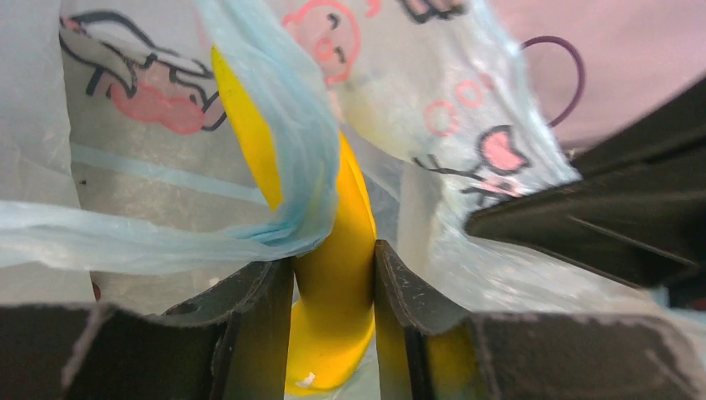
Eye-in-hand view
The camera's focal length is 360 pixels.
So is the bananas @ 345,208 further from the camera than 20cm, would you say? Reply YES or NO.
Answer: NO
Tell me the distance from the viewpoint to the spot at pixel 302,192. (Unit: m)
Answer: 0.117m
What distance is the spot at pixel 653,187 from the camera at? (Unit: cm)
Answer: 11.3cm
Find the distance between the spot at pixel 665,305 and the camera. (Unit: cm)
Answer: 14.0cm
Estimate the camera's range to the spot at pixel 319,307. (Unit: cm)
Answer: 13.1cm
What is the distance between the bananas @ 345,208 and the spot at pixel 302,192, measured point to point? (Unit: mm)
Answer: 16mm
